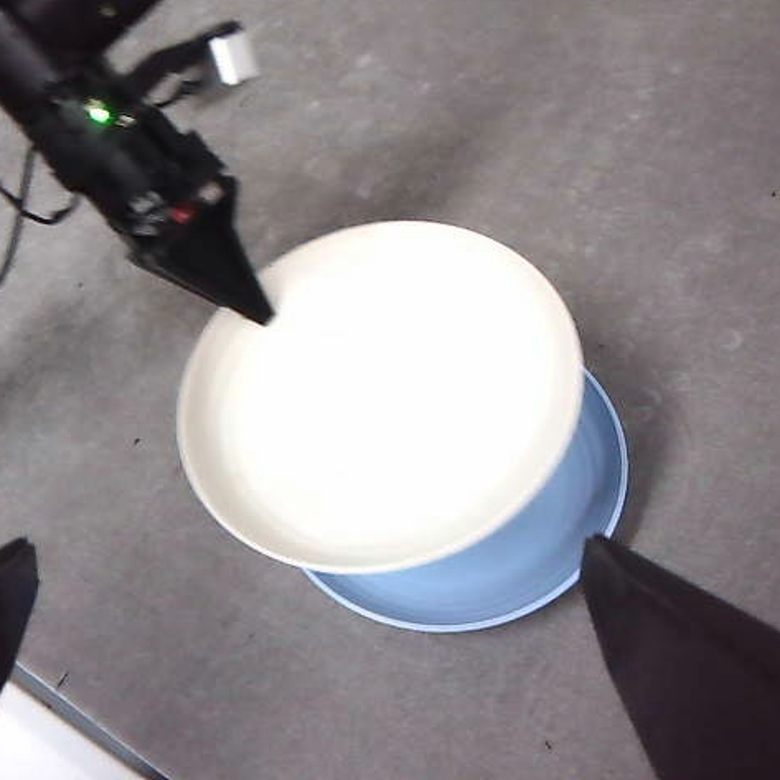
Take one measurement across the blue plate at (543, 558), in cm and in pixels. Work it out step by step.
Physical size ≈ 15.8 cm
Opposite edges: (378, 620), (623, 449)
Apparent size = sqrt((623 - 378)^2 + (620 - 449)^2) = 299 px
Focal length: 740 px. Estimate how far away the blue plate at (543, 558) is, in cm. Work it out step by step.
Distance = focal length * physical size / apparent size = 740 * 15.8 / 299 = 39.1 cm
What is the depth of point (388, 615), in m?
0.39
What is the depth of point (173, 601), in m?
0.44
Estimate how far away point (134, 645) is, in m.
0.43
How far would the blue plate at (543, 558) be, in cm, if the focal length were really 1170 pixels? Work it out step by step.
Distance = focal length * physical size / apparent size = 1170 * 15.8 / 299 = 61.8 cm
